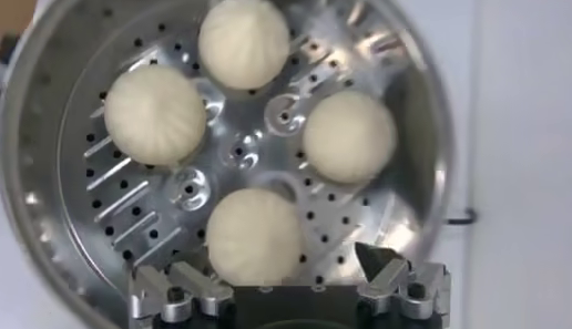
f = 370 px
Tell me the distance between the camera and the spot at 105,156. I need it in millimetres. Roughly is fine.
282
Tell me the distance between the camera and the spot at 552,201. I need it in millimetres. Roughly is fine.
478
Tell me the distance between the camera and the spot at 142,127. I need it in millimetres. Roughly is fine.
248
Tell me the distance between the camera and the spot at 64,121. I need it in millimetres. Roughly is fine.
273
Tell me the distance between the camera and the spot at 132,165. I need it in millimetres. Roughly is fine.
284
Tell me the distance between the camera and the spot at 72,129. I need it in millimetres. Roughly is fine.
277
